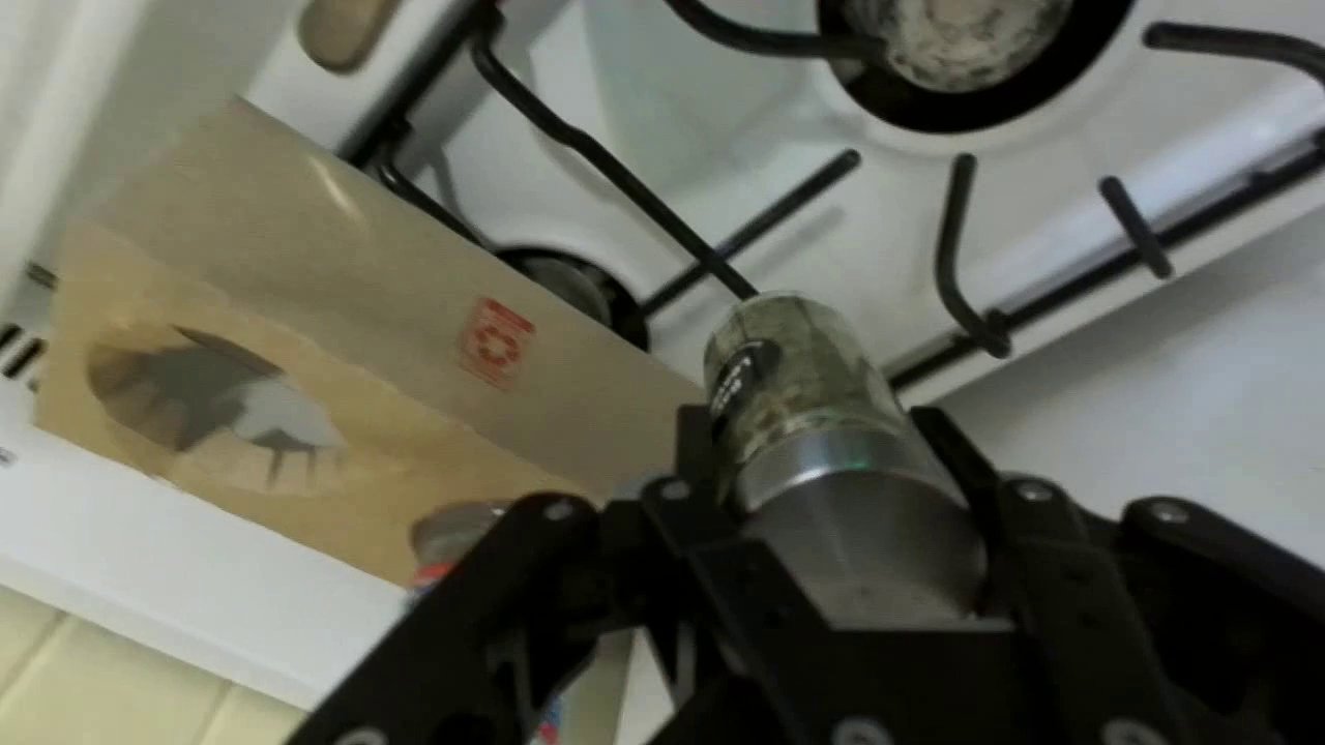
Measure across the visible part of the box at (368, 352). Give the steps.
Physical size ≈ 12.8 cm
Opposite edges: (260, 525), (446, 228)
Size in the image = √((446 − 260)² + (525 − 228)²) = 350 px
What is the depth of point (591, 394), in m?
0.27
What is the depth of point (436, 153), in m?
0.31
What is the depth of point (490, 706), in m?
0.08
